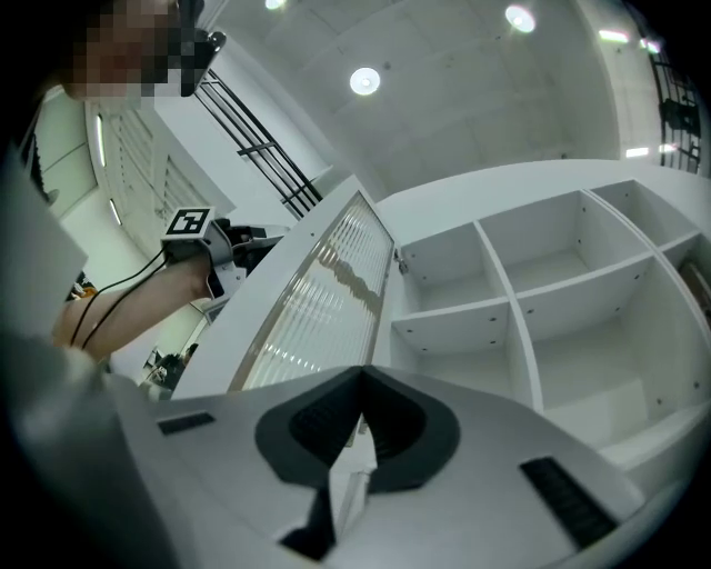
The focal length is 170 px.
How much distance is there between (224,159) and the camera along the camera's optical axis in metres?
1.11

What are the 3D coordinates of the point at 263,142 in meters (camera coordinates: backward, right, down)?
(-1.695, -1.308, -1.898)

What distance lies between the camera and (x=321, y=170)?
2.94 m

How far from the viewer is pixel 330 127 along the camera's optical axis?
9.341 ft

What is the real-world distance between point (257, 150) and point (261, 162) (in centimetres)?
18.3

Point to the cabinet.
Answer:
(522, 290)

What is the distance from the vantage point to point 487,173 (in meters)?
1.11

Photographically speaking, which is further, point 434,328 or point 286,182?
point 286,182

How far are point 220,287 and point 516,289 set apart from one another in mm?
756

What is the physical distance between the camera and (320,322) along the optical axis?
24.3cm

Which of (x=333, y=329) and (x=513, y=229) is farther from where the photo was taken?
(x=513, y=229)

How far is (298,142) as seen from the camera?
248.9 centimetres

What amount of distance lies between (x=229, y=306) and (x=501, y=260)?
2.504ft

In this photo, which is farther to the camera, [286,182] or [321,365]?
[286,182]

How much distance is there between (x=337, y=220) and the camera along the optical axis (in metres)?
0.34

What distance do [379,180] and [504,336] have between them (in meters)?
4.58

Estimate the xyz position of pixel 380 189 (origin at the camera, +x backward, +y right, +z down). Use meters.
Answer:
(-4.046, 0.527, -2.438)

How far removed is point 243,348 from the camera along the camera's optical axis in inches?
5.91
